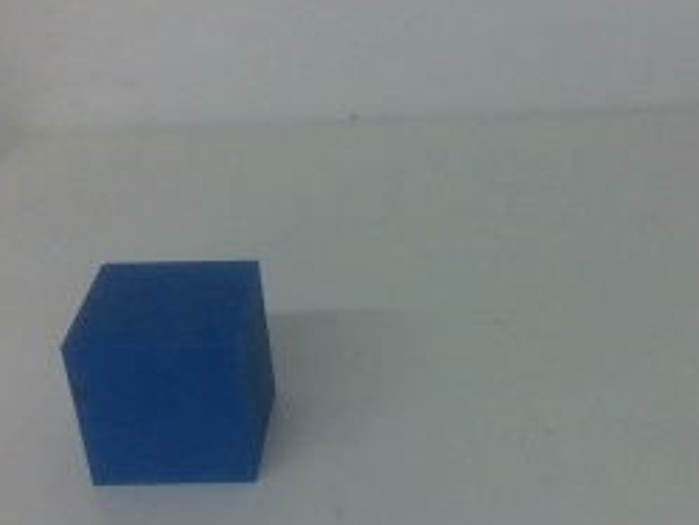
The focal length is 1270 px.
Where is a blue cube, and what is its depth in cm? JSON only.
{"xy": [167, 341], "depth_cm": 36.4}
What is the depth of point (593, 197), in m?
0.555
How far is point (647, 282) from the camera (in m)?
0.488
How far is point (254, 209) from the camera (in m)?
0.562
